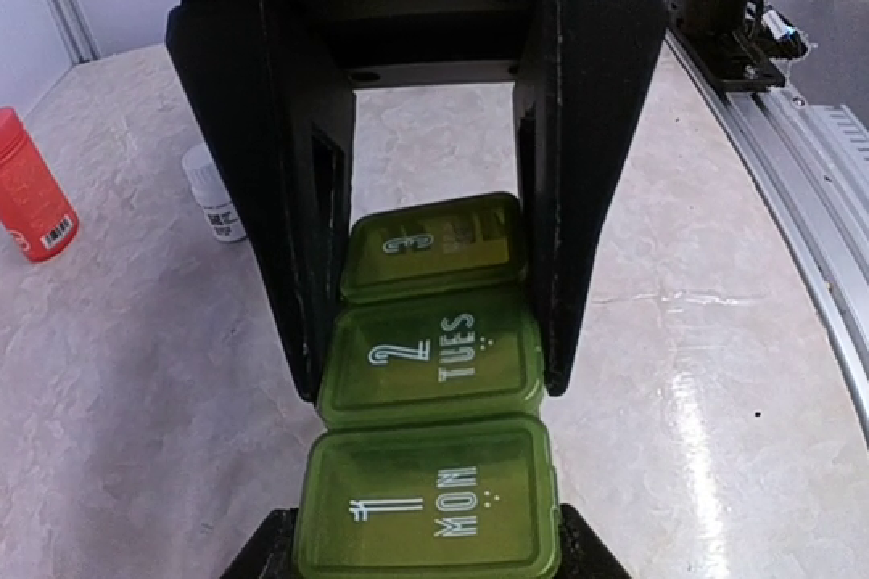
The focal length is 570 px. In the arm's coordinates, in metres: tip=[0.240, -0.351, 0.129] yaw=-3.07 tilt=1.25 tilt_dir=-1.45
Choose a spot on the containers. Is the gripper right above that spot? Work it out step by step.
Containers: at (428, 500)
Going straight down, the gripper lands at: (420, 532)
Gap right in the image ≈ 0.004 m
Gap up in the image ≈ -0.001 m
Image right, in the arm's axes = (cos(yaw), sin(yaw)) = (cos(-3.07), sin(-3.07)) = (-0.997, -0.072)
Image up, in the arm's axes = (-sin(yaw), cos(yaw)) = (0.072, -0.997)
Move = gap right × image right + gap up × image up = 0.004 × (-0.997, -0.072) + (-0.001) × (0.072, -0.997) = (-0.004, 0.001) m
Goal = tip + move = (0.240, -0.351) + (-0.004, 0.001) = (0.236, -0.350) m
Length of the move = √((-0.004)² + 0.001²) = 0.004 m
Lined up (within 0.02 m)? 0.004 < 0.02, so yes
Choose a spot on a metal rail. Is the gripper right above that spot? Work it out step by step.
Metal rail: at (847, 283)
Going straight down, the gripper lands at: (420, 532)
Gap right in the image ≈ 0.223 m
Gap up in the image ≈ 0.133 m
Image right, in the arm's axes = (cos(yaw), sin(yaw)) = (cos(-3.07), sin(-3.07)) = (-0.997, -0.072)
Image up, in the arm's axes = (-sin(yaw), cos(yaw)) = (0.072, -0.997)
Move = gap right × image right + gap up × image up = 0.223 × (-0.997, -0.072) + 0.133 × (0.072, -0.997) = (-0.213, -0.149) m
Goal = tip + move = (0.240, -0.351) + (-0.213, -0.149) = (0.027, -0.500) m
Length of the move = √((-0.213)² + (-0.149)²) = 0.260 m
Lined up (within 0.02 m)? 0.260 ≥ 0.02, so no
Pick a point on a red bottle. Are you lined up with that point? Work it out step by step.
Red bottle: at (13, 182)
Going straight down, the gripper lands at: (420, 532)
Gap right in the image ≈ -0.281 m
Gap up in the image ≈ 0.232 m
Image right, in the arm's axes = (cos(yaw), sin(yaw)) = (cos(-3.07), sin(-3.07)) = (-0.997, -0.072)
Image up, in the arm's axes = (-sin(yaw), cos(yaw)) = (0.072, -0.997)
Move = gap right × image right + gap up × image up = -0.281 × (-0.997, -0.072) + 0.232 × (0.072, -0.997) = (0.297, -0.211) m
Goal = tip + move = (0.240, -0.351) + (0.297, -0.211) = (0.537, -0.562) m
Length of the move = √(0.297² + (-0.211)²) = 0.364 m
Lined up (within 0.02 m)? 0.364 ≥ 0.02, so no
